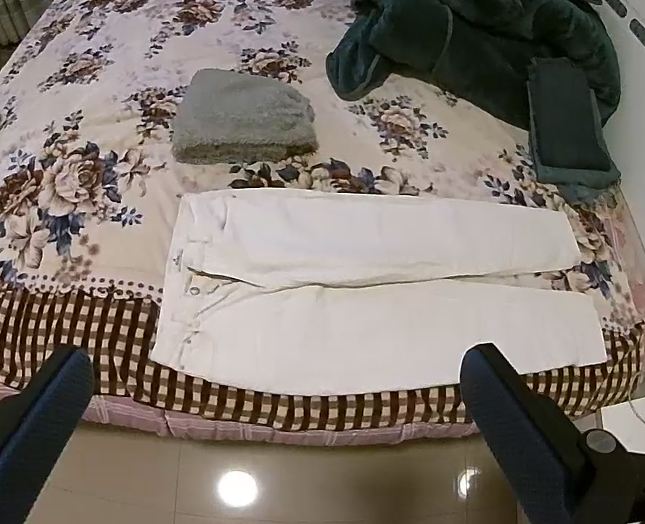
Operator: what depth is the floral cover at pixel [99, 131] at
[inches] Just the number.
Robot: 36.8
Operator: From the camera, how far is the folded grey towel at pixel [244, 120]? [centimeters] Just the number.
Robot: 88.0
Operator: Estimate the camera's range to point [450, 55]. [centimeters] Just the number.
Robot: 98.3
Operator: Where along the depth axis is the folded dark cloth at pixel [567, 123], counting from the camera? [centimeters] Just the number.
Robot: 94.2
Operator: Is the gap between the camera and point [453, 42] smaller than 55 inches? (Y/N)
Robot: Y
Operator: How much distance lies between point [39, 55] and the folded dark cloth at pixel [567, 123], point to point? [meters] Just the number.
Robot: 1.555
